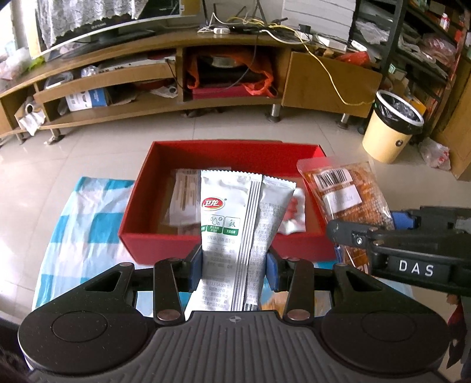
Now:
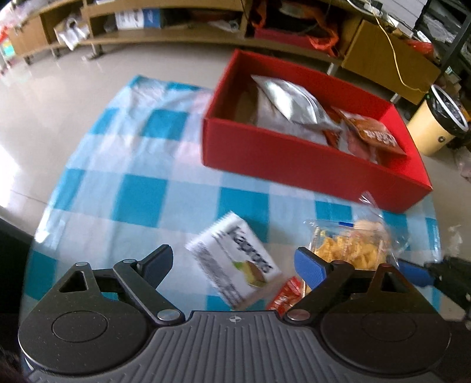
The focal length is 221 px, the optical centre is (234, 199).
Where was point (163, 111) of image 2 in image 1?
[103, 214]
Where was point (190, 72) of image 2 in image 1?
[140, 147]
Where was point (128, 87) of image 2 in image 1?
[75, 191]
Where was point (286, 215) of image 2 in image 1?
hidden
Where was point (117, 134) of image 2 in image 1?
[71, 242]
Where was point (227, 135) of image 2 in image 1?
[141, 244]
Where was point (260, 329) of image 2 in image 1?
on the gripper
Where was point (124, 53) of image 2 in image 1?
[80, 134]
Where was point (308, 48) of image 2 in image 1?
[246, 96]
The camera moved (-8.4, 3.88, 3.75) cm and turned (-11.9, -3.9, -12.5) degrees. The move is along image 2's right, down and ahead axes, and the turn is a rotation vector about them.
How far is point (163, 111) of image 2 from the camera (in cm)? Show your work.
Match in image 1: (103, 214)
Lens distortion: too large to triangulate
Depth: about 27.9 cm
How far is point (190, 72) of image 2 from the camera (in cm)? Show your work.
Match in image 1: (140, 147)
Lens distortion: too large to triangulate
Depth: about 73.1 cm
